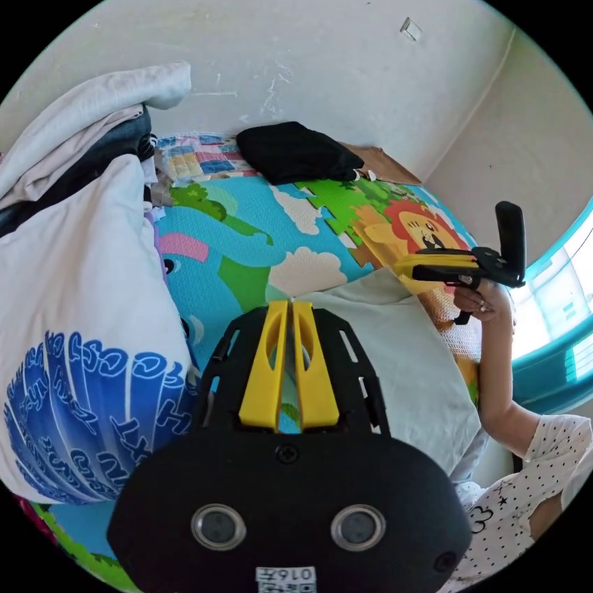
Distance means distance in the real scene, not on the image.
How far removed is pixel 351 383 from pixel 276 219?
38.9 cm

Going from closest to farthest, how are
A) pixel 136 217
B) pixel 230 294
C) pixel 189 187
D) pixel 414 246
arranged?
pixel 136 217 → pixel 230 294 → pixel 189 187 → pixel 414 246

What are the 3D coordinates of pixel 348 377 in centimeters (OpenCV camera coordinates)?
(2.1, 3.3, 7.4)

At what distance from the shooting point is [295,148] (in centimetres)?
49.3

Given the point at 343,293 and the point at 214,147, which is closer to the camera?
the point at 343,293

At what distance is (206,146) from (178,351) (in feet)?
2.411

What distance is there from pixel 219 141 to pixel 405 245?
0.739 meters

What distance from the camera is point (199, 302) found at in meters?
0.269

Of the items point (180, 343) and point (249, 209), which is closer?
point (180, 343)

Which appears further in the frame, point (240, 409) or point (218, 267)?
point (218, 267)

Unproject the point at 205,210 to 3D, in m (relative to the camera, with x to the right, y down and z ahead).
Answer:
(-0.191, -0.182, 0.363)

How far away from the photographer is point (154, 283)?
129 millimetres

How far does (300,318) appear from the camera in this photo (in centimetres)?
10.9

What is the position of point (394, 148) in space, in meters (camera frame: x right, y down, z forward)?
(0.692, -1.043, 1.047)

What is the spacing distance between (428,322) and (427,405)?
155 millimetres

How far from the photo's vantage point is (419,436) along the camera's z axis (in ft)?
0.746

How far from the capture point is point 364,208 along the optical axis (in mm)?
522

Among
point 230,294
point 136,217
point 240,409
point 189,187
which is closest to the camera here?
point 240,409

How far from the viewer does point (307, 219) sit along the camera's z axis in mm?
427

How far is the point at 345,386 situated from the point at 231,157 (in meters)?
0.692

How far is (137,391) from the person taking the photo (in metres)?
0.080

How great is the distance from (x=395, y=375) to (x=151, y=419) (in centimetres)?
30.5

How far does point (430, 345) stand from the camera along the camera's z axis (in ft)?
1.012
